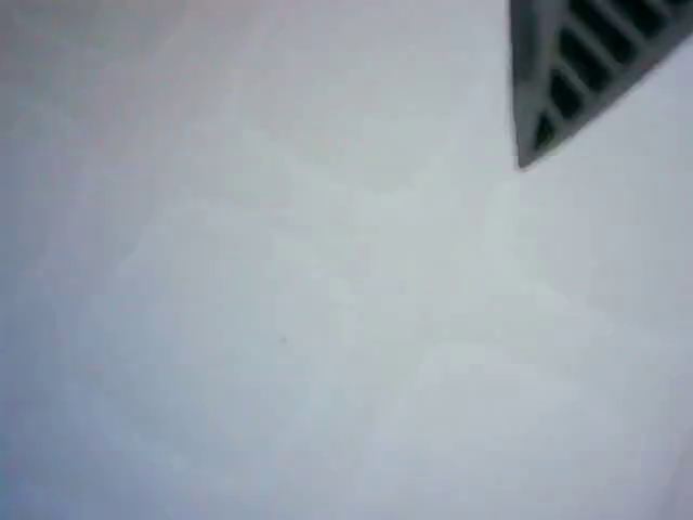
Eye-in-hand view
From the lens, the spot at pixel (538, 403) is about 0.250 m away.
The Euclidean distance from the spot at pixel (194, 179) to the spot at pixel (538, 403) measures 0.204 m.
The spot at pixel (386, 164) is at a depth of 0.232 m.
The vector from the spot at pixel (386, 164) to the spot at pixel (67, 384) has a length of 0.193 m.
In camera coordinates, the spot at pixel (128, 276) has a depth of 0.240 m.
